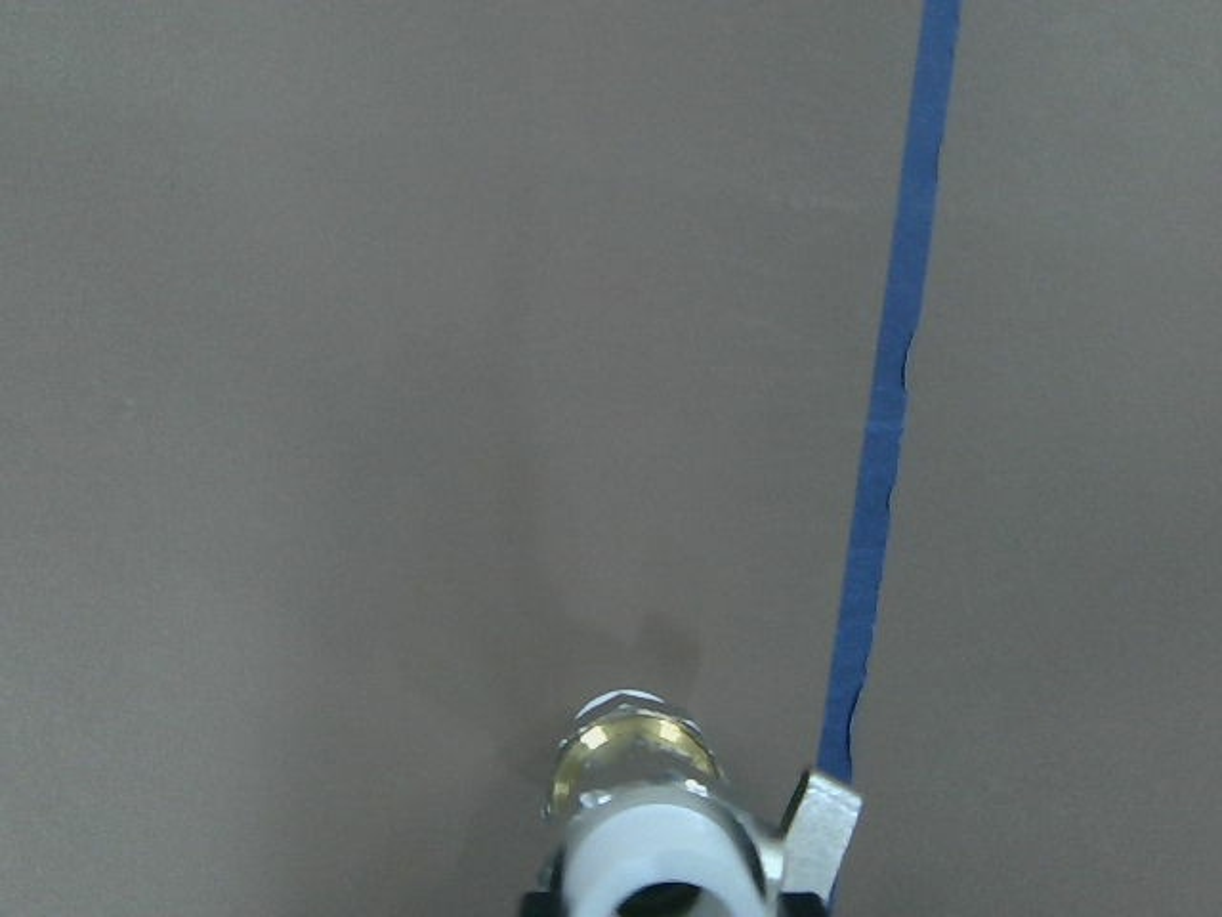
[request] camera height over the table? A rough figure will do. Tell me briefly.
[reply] The lens's height over the table is 9 in.
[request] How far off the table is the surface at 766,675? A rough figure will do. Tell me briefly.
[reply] Measured up from the table, the surface at 766,675 is at 0 in.
